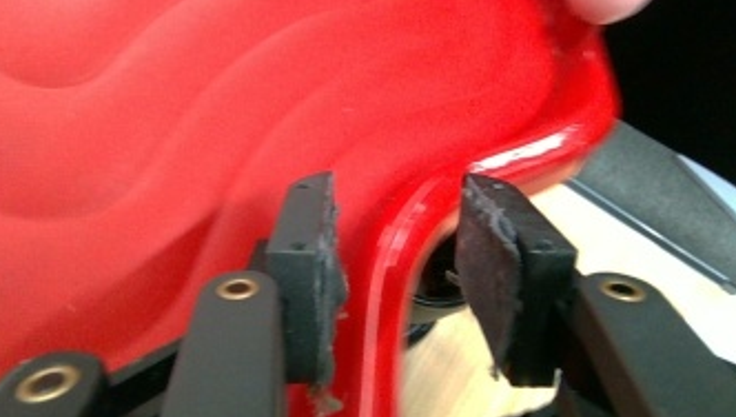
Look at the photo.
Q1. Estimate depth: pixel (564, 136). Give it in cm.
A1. 15.4 cm

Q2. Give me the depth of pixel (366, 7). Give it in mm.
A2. 150 mm

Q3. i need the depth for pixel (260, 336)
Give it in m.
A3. 0.062 m

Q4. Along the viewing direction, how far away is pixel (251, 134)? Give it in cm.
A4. 12.2 cm

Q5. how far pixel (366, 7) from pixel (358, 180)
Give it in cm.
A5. 5.8 cm

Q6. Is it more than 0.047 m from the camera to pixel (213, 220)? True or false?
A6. True

